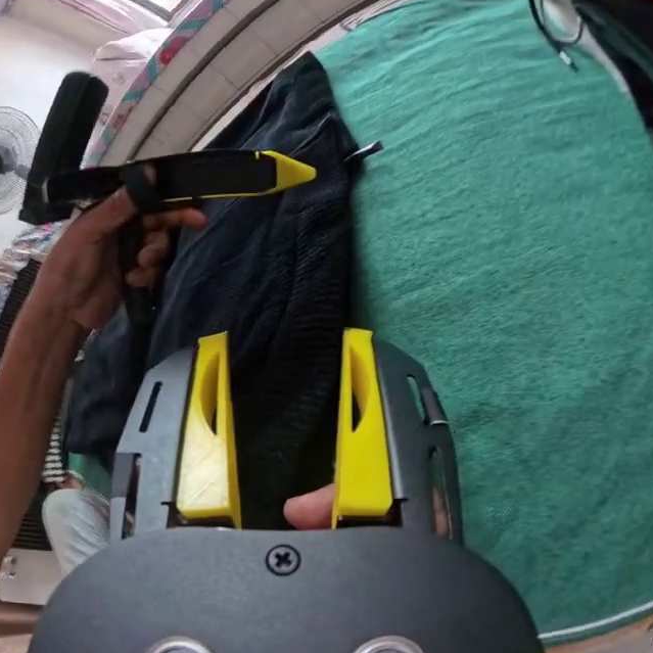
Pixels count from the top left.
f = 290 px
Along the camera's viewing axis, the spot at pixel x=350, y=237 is 201 millimeters out.
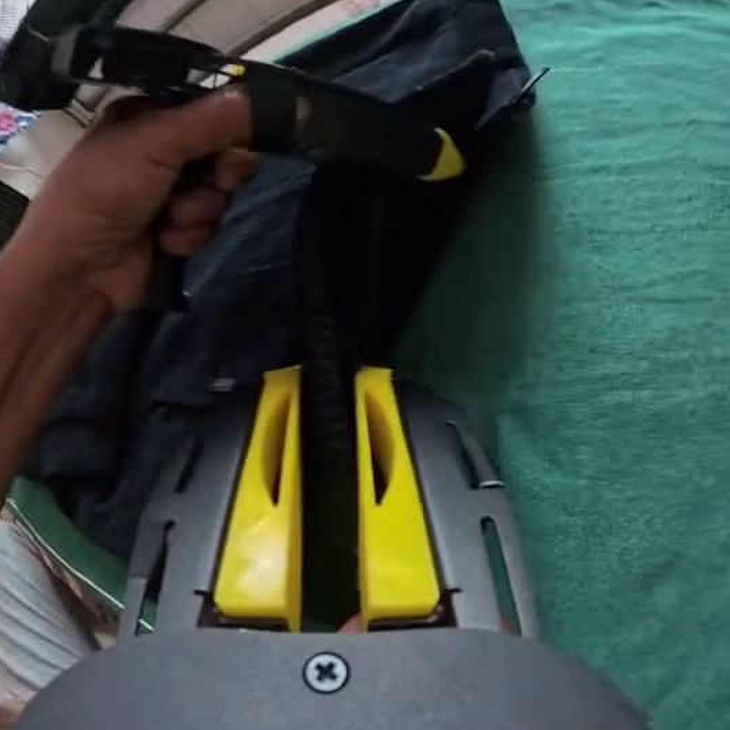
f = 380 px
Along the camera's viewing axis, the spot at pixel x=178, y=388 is 287 millimeters out.
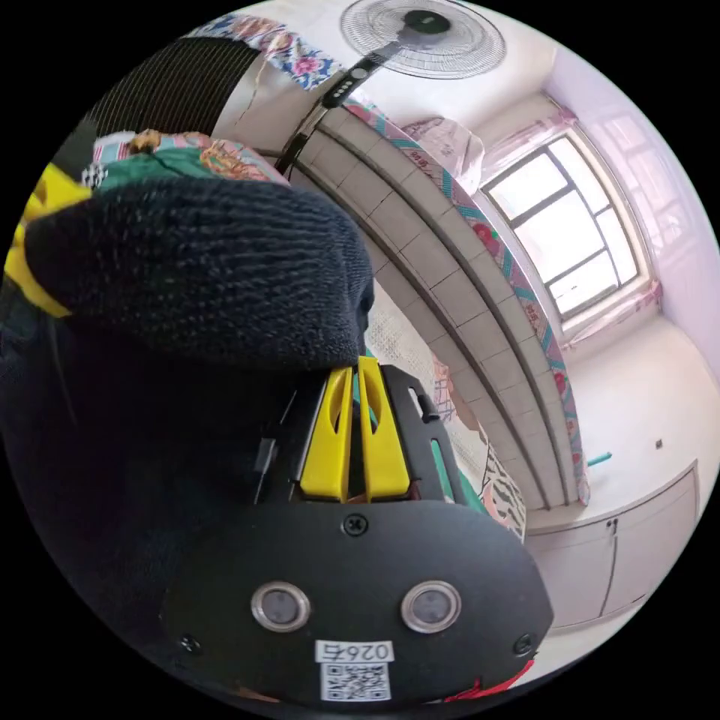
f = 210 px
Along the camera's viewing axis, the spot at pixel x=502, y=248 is 713 millimeters out.
